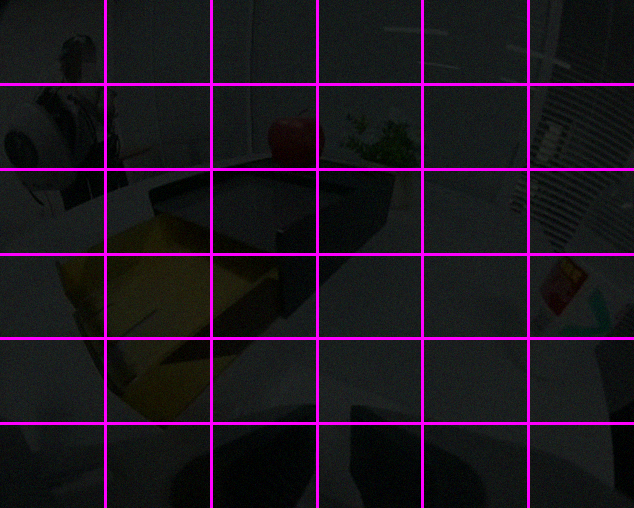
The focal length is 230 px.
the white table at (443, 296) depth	8.8 inches
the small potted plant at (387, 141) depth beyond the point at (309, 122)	3.5 inches
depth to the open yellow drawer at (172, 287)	8.3 inches
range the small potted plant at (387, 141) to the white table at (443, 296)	11.6 inches
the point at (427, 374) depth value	5.8 inches
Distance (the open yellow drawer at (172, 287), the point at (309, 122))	10.3 inches
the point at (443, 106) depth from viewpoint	24.6 inches
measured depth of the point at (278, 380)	5.6 inches
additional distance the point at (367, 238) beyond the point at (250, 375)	6.7 inches
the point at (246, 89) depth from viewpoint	39.3 inches
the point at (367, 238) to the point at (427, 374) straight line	7.9 inches
